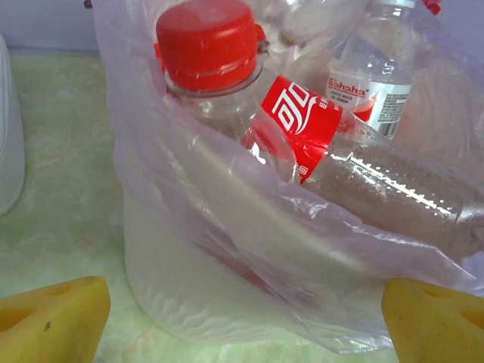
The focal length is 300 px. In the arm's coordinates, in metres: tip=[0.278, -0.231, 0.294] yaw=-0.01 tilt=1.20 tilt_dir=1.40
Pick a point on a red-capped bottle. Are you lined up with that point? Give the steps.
Red-capped bottle: pixel (208, 45)
Where the gripper would land if lowered vertically: (140, 362)
Offset right in the image ≈ -0.030 m (measured in the arm's xy plane; from this camera angle, the point appears right of the landing spot)
Offset up in the image ≈ 0.048 m
Image right, in the arm's axes = (cos(yaw), sin(yaw)) = (cos(-0.01), sin(-0.01)) = (1.000, -0.010)
Image up, in the arm's axes = (-sin(yaw), cos(yaw)) = (0.010, 1.000)
Move = offset right * image right + offset up * image up = -0.030 * (1.000, -0.010) + 0.048 * (0.010, 1.000) = (-0.030, 0.048) m
New position = tip + move = (0.278, -0.231) + (-0.030, 0.048) = (0.248, -0.183) m
Length of the move = sqrt((-0.030)^2 + 0.048^2) = 0.057 m
Lined up (within 0.02 m)? 0.057 >= 0.02, so no
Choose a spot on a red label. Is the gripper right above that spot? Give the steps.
Red label: pixel (306, 121)
Where the gripper would land if lowered vertically: (140, 362)
Offset right in the image ≈ 0.039 m
Offset up in the image ≈ 0.098 m
Image right, in the arm's axes = (cos(yaw), sin(yaw)) = (cos(-0.01), sin(-0.01)) = (1.000, -0.010)
Image up, in the arm's axes = (-sin(yaw), cos(yaw)) = (0.010, 1.000)
Move = offset right * image right + offset up * image up = 0.039 * (1.000, -0.010) + 0.098 * (0.010, 1.000) = (0.040, 0.098) m
New position = tip + move = (0.278, -0.231) + (0.040, 0.098) = (0.318, -0.133) m
Length of the move = sqrt(0.040^2 + 0.098^2) = 0.106 m
Lined up (within 0.02 m)? 0.106 >= 0.02, so no
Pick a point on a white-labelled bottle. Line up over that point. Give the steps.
White-labelled bottle: pixel (370, 83)
Where the gripper would land if lowered vertically: (140, 362)
Offset right in the image ≈ 0.105 m
Offset up in the image ≈ 0.169 m
Image right, in the arm's axes = (cos(yaw), sin(yaw)) = (cos(-0.01), sin(-0.01)) = (1.000, -0.010)
Image up, in the arm's axes = (-sin(yaw), cos(yaw)) = (0.010, 1.000)
Move = offset right * image right + offset up * image up = 0.105 * (1.000, -0.010) + 0.169 * (0.010, 1.000) = (0.107, 0.168) m
New position = tip + move = (0.278, -0.231) + (0.107, 0.168) = (0.385, -0.063) m
Length of the move = sqrt(0.107^2 + 0.168^2) = 0.199 m
Lined up before moving (within 0.02 m)? 0.199 >= 0.02, so no
